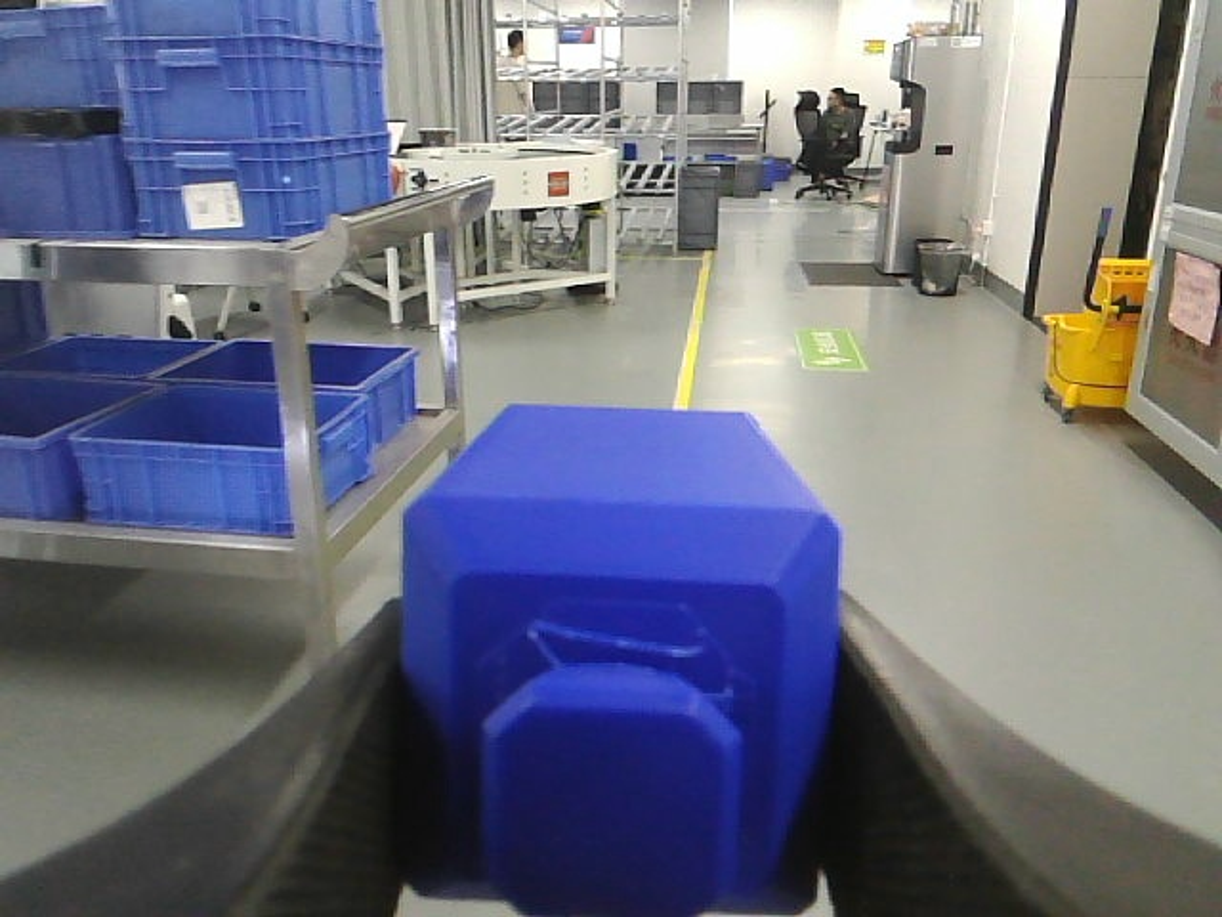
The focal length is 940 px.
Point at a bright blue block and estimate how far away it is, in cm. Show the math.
Pixel: (623, 547)
Opposite edges: (402, 657), (837, 666)
Size in pixels = sqrt((837 - 402)^2 + (666 - 657)^2) = 435 px
Physical size: about 4.5 cm
Depth = focal length * physical size / size in pixels = 940 * 4.5 / 435 = 9.7 cm
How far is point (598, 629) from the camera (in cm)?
9.0
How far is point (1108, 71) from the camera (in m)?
4.477
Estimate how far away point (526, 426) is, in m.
0.125
